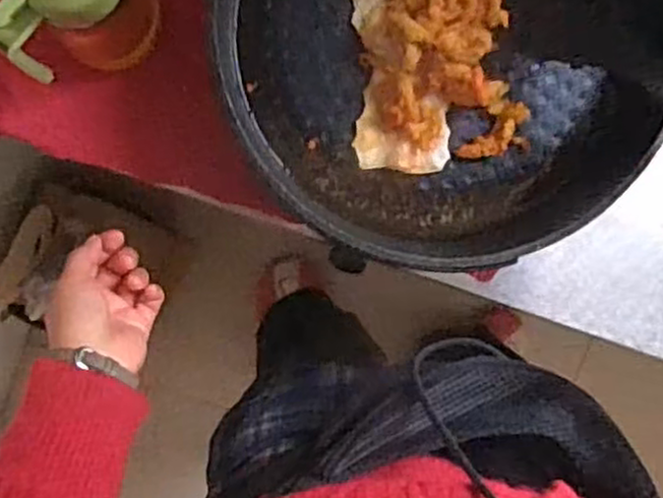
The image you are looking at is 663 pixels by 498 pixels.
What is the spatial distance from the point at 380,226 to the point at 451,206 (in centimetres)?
5.4

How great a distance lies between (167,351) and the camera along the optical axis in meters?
1.27

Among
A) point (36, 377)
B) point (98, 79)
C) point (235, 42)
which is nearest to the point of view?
point (36, 377)

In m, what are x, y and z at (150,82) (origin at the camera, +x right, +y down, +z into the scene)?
(-0.152, -0.140, 0.611)

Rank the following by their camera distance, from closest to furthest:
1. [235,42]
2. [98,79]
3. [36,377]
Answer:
[36,377] → [235,42] → [98,79]

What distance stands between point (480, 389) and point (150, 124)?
1.118 ft

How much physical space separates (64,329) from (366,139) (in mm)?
247

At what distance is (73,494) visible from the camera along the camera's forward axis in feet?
1.43

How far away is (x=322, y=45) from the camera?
0.53 meters

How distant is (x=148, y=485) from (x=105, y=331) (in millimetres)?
864

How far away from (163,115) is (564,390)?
1.242 feet

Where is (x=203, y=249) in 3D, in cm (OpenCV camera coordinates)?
(-22.0, 0.0, 124.1)

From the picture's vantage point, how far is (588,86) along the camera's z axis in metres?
0.54

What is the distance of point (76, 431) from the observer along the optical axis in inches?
17.77

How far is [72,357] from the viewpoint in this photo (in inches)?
18.47

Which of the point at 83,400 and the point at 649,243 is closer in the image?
the point at 83,400

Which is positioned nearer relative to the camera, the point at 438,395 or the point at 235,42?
the point at 438,395

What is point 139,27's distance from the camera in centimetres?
52.8

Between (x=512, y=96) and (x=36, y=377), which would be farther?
(x=512, y=96)

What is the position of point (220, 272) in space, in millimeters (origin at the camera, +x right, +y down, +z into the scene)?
(-195, 40, 1274)

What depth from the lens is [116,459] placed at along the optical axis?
46.3 centimetres

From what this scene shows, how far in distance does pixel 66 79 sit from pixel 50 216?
1.690 feet

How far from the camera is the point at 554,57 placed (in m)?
0.54
